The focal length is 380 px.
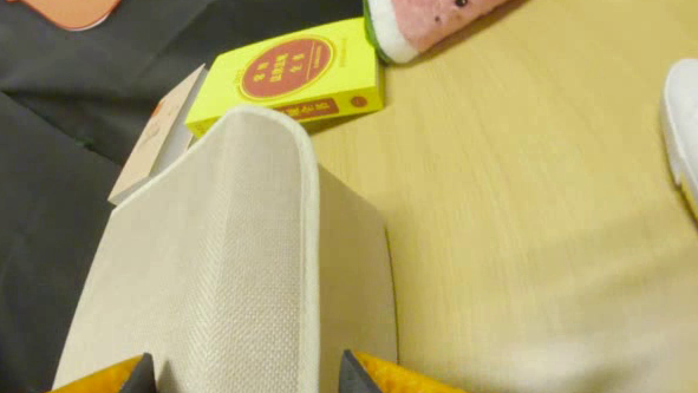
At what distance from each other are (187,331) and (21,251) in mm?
884

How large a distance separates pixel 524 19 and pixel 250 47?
397 millimetres

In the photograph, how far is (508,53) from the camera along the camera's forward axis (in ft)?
1.163

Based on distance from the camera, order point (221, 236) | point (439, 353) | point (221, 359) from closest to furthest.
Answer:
point (221, 359) < point (221, 236) < point (439, 353)

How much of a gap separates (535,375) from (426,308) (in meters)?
0.102

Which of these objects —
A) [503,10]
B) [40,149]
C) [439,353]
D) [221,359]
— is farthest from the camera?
[40,149]

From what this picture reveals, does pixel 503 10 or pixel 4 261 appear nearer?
pixel 503 10

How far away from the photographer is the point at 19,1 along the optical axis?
1.687 feet

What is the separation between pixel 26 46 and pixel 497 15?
1.004m

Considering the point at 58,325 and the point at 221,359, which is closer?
the point at 221,359

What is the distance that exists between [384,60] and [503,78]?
0.163 m

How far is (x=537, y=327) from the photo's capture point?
200 millimetres

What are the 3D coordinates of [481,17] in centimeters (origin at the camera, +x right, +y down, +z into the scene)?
(18.1, -24.8, 40.6)

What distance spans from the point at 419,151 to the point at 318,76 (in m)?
0.170

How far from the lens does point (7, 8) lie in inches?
20.33

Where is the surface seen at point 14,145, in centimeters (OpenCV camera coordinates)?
(-82.1, -14.9, 67.2)

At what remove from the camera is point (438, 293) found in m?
0.261

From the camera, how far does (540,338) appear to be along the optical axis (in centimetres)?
19.5

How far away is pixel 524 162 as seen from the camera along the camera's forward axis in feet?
0.920

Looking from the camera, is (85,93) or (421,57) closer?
(421,57)

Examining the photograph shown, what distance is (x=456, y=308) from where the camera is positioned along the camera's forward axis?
0.244 metres

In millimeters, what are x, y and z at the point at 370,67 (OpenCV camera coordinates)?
(30, -166, 413)

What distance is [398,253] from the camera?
1.001ft
